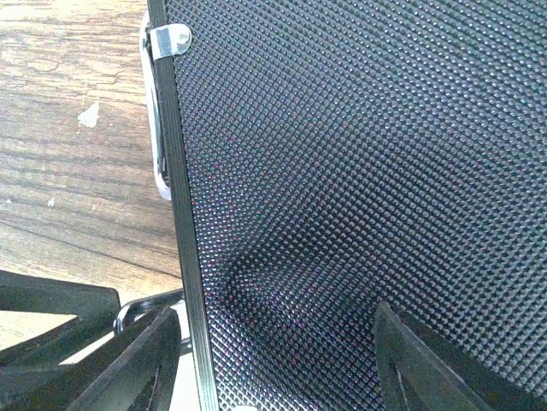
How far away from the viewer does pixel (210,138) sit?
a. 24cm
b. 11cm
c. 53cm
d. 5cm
b. 11cm

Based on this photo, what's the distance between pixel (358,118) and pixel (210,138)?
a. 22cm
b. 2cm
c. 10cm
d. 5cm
d. 5cm

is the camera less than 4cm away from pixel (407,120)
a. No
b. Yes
a. No

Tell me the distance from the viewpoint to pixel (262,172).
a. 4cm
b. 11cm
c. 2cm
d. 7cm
b. 11cm

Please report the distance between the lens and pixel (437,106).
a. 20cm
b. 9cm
b. 9cm

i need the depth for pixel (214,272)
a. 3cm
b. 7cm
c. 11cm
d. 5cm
c. 11cm

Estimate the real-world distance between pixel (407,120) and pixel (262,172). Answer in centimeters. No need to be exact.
5cm

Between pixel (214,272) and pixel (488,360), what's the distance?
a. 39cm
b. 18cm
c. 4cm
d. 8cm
d. 8cm

